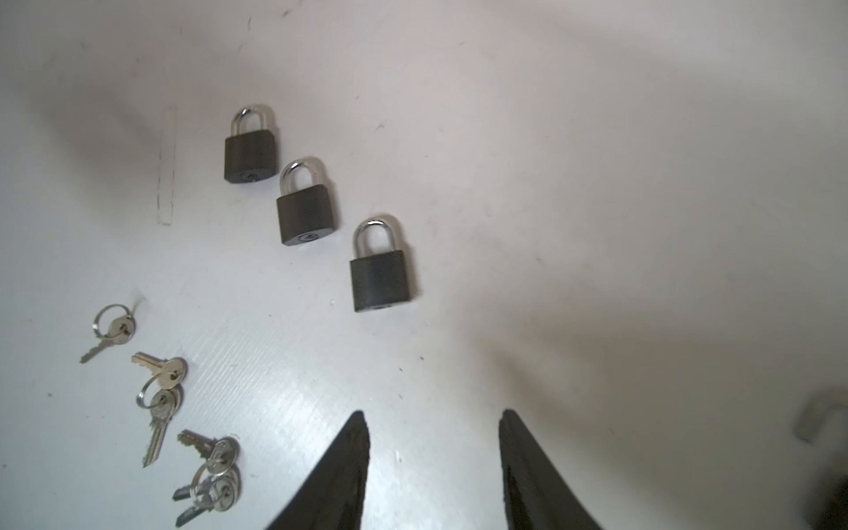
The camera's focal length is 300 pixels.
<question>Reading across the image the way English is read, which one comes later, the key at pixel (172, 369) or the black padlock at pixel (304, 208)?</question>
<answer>the black padlock</answer>
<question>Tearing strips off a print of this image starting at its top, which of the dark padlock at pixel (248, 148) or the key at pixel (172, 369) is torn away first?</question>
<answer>the dark padlock</answer>
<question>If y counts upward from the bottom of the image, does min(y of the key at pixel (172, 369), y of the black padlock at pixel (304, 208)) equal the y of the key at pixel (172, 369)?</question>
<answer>yes</answer>
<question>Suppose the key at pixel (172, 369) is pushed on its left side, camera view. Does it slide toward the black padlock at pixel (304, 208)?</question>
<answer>yes</answer>
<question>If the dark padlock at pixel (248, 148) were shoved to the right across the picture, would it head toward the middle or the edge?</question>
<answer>the middle</answer>
